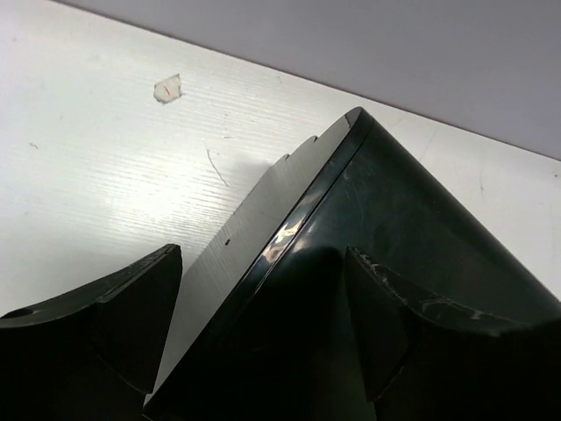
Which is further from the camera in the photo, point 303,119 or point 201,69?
point 303,119

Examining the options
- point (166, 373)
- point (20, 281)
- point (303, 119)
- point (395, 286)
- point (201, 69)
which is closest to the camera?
point (395, 286)

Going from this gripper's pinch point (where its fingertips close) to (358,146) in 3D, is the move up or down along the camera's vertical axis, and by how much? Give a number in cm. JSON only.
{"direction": "up", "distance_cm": 4.6}

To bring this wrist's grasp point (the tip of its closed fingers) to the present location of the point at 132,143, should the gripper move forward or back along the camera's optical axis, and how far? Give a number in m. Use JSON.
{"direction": "forward", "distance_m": 0.159}

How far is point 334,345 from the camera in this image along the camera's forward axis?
5.40 inches

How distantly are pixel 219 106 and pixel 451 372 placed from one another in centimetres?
31.7

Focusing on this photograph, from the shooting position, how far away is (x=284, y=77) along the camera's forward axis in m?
0.357

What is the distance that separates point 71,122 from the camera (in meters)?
0.294

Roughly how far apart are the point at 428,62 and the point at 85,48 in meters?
0.306

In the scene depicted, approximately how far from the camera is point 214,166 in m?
0.329

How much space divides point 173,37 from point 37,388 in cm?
33.9

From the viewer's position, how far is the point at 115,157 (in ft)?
0.995

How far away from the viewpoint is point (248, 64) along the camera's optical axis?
0.346 metres

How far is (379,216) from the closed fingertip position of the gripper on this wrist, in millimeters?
54

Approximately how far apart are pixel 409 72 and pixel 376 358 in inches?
12.04

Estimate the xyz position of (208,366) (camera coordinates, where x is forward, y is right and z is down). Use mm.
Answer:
(119, -23, 53)

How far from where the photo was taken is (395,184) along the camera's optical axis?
156 mm

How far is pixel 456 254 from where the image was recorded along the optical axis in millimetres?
166

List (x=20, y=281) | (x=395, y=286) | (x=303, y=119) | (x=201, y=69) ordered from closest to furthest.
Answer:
(x=395, y=286), (x=20, y=281), (x=201, y=69), (x=303, y=119)

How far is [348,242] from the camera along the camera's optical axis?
0.469 feet

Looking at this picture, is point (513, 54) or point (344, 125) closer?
point (344, 125)

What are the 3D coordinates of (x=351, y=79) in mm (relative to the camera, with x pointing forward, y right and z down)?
(355, 81, -139)

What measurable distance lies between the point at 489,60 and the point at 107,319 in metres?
0.345

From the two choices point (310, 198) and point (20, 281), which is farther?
point (20, 281)

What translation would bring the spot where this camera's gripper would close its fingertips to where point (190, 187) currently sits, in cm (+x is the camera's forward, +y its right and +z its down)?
(17.1, -7.2, -4.2)

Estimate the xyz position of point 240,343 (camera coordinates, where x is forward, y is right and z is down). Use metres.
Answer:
(0.122, -0.012, 0.046)

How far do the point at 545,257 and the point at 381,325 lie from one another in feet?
1.559
